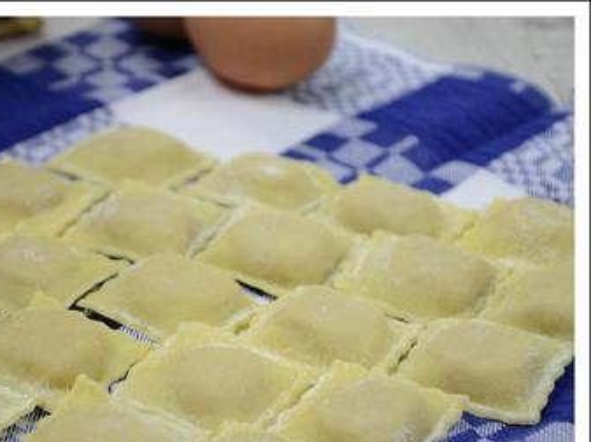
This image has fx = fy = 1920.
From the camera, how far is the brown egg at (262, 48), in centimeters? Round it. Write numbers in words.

Seventy-three centimetres.

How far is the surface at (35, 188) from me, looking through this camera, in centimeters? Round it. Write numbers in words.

Sixty-six centimetres.

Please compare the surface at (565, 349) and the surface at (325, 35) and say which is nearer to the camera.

The surface at (565, 349).

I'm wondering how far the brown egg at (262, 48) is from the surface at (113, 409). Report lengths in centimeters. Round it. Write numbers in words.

Twenty-three centimetres.

